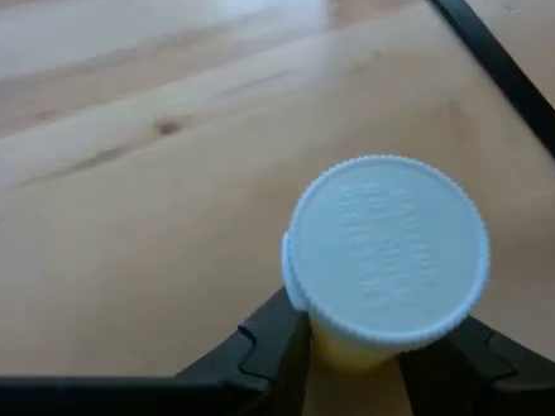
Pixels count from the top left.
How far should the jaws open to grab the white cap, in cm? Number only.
3.1
